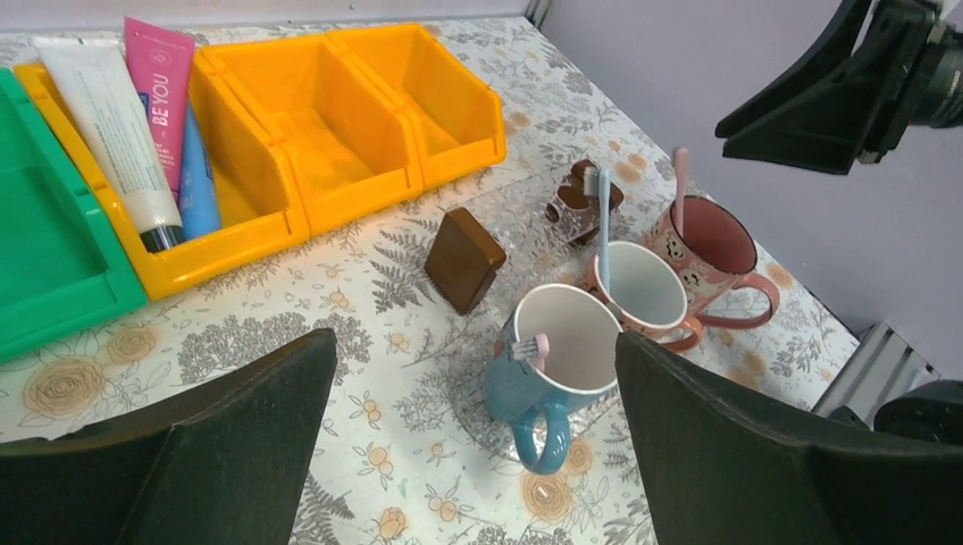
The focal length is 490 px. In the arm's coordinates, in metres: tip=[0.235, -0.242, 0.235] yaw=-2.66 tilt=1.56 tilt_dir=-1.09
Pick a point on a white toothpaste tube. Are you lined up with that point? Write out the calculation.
White toothpaste tube: at (85, 65)
Where the gripper would land, going straight down: (367, 516)
Gap right in the picture ≈ -0.252 m
Gap up in the picture ≈ 0.252 m
Picture right, in the arm's axes = (cos(yaw), sin(yaw)) = (cos(-2.66), sin(-2.66)) = (-0.886, -0.463)
Picture up, in the arm's axes = (-sin(yaw), cos(yaw)) = (0.463, -0.886)
Move = gap right × picture right + gap up × picture up = -0.252 × (-0.886, -0.463) + 0.252 × (0.463, -0.886) = (0.340, -0.107) m
New position = tip + move = (0.235, -0.242) + (0.340, -0.107) = (0.575, -0.349) m
Distance to move = √(0.340² + (-0.107)²) = 0.356 m
Lined up (within 0.02 m)? 0.356 ≥ 0.02, so no
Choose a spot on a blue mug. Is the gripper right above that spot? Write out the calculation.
Blue mug: at (529, 394)
Where the gripper would land, going straight down: (367, 516)
Gap right in the picture ≈ 0.082 m
Gap up in the picture ≈ 0.060 m
Picture right, in the arm's axes = (cos(yaw), sin(yaw)) = (cos(-2.66), sin(-2.66)) = (-0.886, -0.463)
Picture up, in the arm's axes = (-sin(yaw), cos(yaw)) = (0.463, -0.886)
Move = gap right × picture right + gap up × picture up = 0.082 × (-0.886, -0.463) + 0.060 × (0.463, -0.886) = (-0.045, -0.091) m
New position = tip + move = (0.235, -0.242) + (-0.045, -0.091) = (0.190, -0.333) m
Distance to move = √((-0.045)² + (-0.091)²) = 0.102 m
Lined up (within 0.02 m)? 0.102 ≥ 0.02, so no
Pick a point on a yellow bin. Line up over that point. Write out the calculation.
Yellow bin: at (249, 201)
Where the gripper would land, going straight down: (367, 516)
Gap right in the picture ≈ -0.140 m
Gap up in the picture ≈ 0.238 m
Picture right, in the arm's axes = (cos(yaw), sin(yaw)) = (cos(-2.66), sin(-2.66)) = (-0.886, -0.463)
Picture up, in the arm's axes = (-sin(yaw), cos(yaw)) = (0.463, -0.886)
Move = gap right × picture right + gap up × picture up = -0.140 × (-0.886, -0.463) + 0.238 × (0.463, -0.886) = (0.234, -0.146) m
New position = tip + move = (0.235, -0.242) + (0.234, -0.146) = (0.469, -0.388) m
Distance to move = √(0.234² + (-0.146)²) = 0.276 m
Lined up before the move (within 0.02 m)? 0.276 ≥ 0.02, so no
